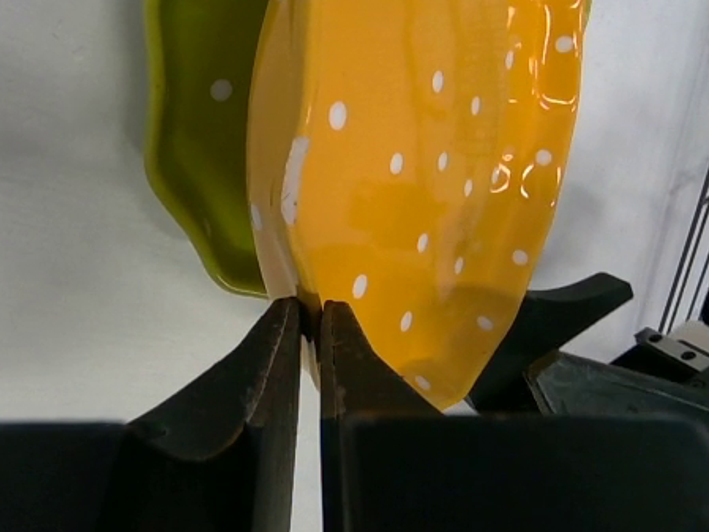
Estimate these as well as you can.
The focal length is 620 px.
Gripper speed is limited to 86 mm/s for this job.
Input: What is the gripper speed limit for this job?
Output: 86 mm/s
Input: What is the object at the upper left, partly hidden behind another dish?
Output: A green dish with white dots
Input: what depth is the green plate at x=209, y=59 at
Report lengths in inches.
Output: 7.3 inches, roughly.
Input: Estimate the distance between the camera and the spot at x=676, y=316. Report lengths in inches.
Output: It's about 22.0 inches away.
Input: How much farther from the viewer is the spot at x=476, y=243 than the spot at x=152, y=223? Report lengths in inches.
Output: It's 2.1 inches deeper.
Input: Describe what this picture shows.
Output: Dark gripper jaws are at the edge of a shiny yellow-orange dish with white dots, with a green dotted dish beside it on a pale surface and another dark gripper at the right.
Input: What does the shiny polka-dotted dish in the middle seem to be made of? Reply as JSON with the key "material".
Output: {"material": "glazed ceramic"}
